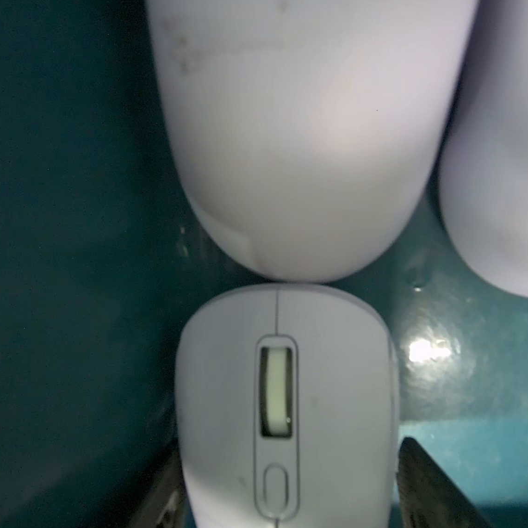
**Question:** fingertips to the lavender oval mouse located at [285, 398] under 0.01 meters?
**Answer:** No

